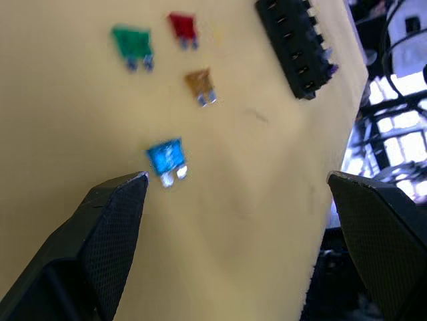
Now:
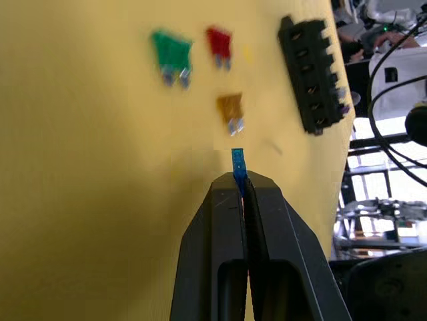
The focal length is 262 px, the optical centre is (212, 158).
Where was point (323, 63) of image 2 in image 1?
[303, 27]
